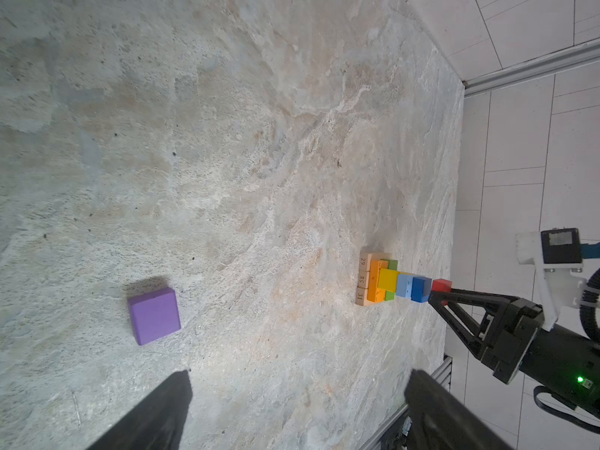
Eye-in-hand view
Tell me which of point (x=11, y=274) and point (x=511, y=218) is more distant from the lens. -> It would be point (x=511, y=218).
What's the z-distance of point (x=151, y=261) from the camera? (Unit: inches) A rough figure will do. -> Maybe 8 in.
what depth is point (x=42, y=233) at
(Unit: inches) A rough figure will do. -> Point (x=42, y=233) sits about 6 in away.
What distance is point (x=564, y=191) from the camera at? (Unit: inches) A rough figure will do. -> Approximately 23 in.
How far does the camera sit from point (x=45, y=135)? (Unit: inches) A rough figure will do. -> About 6 in.
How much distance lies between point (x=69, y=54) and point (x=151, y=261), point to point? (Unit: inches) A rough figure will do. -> Somewhere around 5 in.
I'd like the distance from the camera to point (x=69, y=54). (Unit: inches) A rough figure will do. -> I'd say 6 in.
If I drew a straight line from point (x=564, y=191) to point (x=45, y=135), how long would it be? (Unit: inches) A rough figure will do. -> Roughly 35 in in a straight line.
